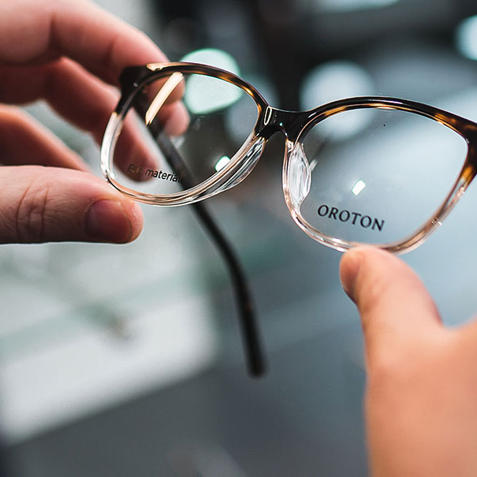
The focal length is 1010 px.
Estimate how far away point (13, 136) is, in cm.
33.7
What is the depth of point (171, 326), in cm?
50.6
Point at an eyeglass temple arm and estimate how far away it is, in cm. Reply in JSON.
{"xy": [225, 253], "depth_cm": 37.2}
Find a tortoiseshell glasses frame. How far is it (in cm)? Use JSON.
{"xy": [292, 132], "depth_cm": 28.6}
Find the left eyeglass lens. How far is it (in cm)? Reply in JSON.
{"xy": [180, 133], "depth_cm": 30.2}
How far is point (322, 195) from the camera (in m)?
0.27
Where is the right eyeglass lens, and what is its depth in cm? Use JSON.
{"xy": [376, 174], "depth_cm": 26.8}
